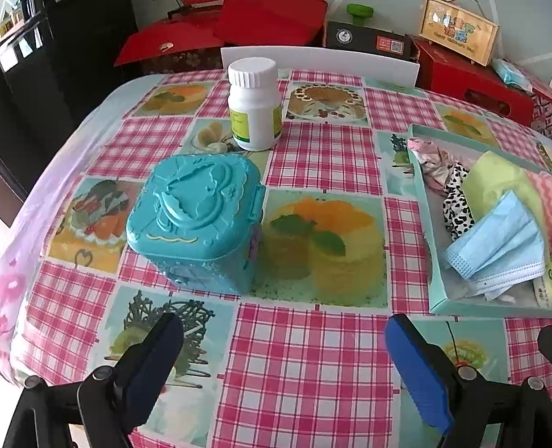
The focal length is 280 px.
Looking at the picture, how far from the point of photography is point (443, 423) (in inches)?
1.95

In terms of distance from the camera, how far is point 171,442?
0.452 ft

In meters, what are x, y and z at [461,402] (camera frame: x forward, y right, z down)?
(0.051, 0.052, 0.049)

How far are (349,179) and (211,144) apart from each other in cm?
17.5

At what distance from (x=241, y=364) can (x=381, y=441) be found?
0.385 ft

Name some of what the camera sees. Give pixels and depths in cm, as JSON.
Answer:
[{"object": "teal box", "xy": [194, 217], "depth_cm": 15.0}, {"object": "counter", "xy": [306, 359], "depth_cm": 17.9}]

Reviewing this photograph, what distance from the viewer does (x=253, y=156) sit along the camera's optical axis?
313mm

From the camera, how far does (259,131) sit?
0.291m

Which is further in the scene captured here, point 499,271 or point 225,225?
point 499,271

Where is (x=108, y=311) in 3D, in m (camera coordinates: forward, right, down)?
(0.204, -0.151, 0.076)

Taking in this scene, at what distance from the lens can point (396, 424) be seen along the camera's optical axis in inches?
5.53

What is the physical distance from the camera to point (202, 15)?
53.9cm

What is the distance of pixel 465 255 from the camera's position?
0.183m

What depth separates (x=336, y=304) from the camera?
0.672 ft

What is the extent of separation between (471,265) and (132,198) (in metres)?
0.340

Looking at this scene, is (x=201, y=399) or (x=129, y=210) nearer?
(x=201, y=399)

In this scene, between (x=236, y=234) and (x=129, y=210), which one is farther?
(x=129, y=210)

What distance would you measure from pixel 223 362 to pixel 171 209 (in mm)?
115
